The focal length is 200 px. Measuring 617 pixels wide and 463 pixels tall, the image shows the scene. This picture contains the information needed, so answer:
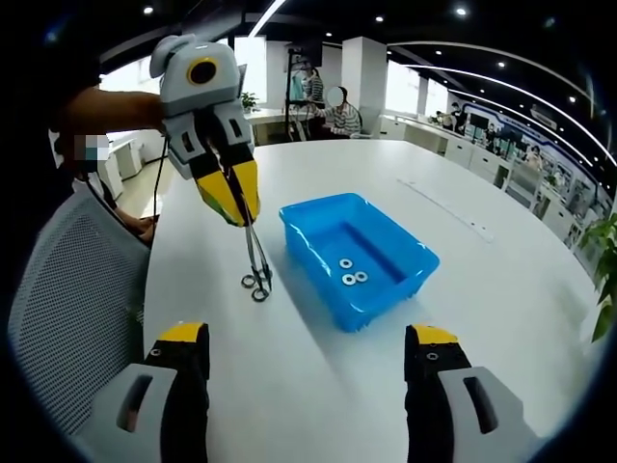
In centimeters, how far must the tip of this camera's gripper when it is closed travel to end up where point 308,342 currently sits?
6.1

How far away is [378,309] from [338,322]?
0.055 m

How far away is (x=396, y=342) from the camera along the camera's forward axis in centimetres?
17.0

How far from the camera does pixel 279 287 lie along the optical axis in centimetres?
22.4

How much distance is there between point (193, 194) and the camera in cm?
40.4

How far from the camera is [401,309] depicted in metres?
0.202

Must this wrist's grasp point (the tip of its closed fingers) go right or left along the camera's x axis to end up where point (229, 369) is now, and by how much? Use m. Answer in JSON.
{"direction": "left", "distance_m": 0.076}

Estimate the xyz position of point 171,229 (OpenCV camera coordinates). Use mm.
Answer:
(-247, -12, 302)

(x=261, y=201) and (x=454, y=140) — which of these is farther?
(x=454, y=140)

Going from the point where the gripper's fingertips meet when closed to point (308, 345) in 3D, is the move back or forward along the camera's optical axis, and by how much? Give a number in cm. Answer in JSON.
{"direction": "forward", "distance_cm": 4.5}

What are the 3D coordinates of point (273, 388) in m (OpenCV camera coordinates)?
(-0.031, 0.129, 0.135)

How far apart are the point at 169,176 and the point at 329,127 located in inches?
94.70

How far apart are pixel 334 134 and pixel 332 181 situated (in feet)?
6.472

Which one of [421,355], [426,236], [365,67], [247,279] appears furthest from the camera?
[365,67]

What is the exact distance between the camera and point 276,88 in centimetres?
336.5

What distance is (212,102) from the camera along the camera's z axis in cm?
14.9

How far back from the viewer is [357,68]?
120.70 inches

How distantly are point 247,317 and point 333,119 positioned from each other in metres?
2.403

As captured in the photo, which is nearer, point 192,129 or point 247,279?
point 192,129

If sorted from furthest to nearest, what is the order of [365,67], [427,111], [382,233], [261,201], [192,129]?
[427,111]
[365,67]
[261,201]
[382,233]
[192,129]

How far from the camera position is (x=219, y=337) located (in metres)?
0.169

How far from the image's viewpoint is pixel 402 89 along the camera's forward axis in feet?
12.517

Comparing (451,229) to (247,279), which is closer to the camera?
(247,279)

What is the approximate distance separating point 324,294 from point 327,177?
0.338 meters

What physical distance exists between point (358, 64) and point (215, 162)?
4.599 m

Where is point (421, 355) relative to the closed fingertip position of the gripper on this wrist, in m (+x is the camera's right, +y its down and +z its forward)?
(0.045, -0.009, -0.056)

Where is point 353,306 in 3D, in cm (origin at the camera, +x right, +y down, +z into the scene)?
(3.4, 5.5, 14.9)
